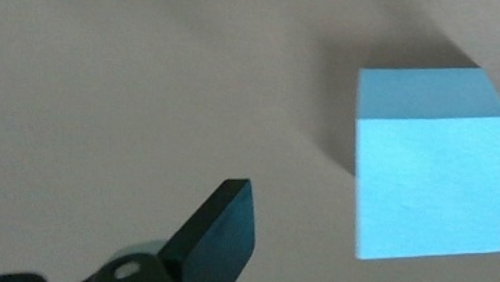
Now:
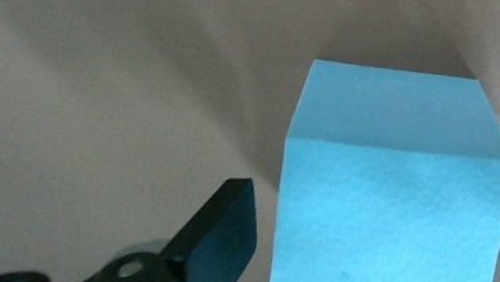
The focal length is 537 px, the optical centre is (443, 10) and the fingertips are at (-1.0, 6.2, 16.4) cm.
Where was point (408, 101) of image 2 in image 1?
[431, 88]
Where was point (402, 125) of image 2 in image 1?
[429, 103]
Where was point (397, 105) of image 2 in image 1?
[424, 91]
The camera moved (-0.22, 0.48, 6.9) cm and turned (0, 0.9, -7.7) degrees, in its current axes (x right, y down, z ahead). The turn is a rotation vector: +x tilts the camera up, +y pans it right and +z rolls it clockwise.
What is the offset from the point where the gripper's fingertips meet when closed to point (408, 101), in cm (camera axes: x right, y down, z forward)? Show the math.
Same point in image 1: (431, 88)
Lens distortion: small
With the camera's turn undone = (431, 88) rotated by (0, -0.9, 7.7) degrees = (412, 85)
Shift in y = 85 − 101 = -16 px
Pixels from centre = 85 − 10 = 75 px
Depth = (focal length × move down − pixels from centre × move ahead) / shift = (537 × 0.48 − 75 × 6.9) / (-16) = (257.76 − 517.5) / (-16) = -259.74 / (-16) = 16.2 cm
Right of the camera = (x − centre x) × depth / focal length = (408 − 443) × 16.2 / 537 = -1.1 cm
Down from the camera = (y − centre y) × depth / focal length = (101 − 10) × 16.2 / 537 = 2.7 cm
Offset = (right, down, depth) − fingertips = (-1.1, 2.7, 16.2) − (-1.0, 6.2, 16.4) = (-0.1, -3.5, -0.2) cm
Would the fingertips close on that exact spot? no
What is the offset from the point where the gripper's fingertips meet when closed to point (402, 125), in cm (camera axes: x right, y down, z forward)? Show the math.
Same point in image 1: (429, 103)
Lens distortion: small
With the camera's turn undone = (429, 103) rotated by (0, -0.9, 7.7) degrees = (408, 100)
Shift in y = 100 − 125 = -25 px
Pixels from centre = 100 − 10 = 90 px
Depth = (focal length × move down − pixels from centre × move ahead) / shift = (537 × 0.48 − 90 × 6.9) / (-25) = (257.76 − 621) / (-25) = -363.24 / (-25) = 14.5 cm
Right of the camera = (x − centre x) × depth / focal length = (402 − 443) × 14.5 / 537 = -1.1 cm
Down from the camera = (y − centre y) × depth / focal length = (125 − 10) × 14.5 / 537 = 3.1 cm
Offset = (right, down, depth) − fingertips = (-1.1, 3.1, 14.5) − (-1.0, 6.2, 16.4) = (-0.1, -3.1, -1.9) cm
Would the fingertips close on that exact spot? no
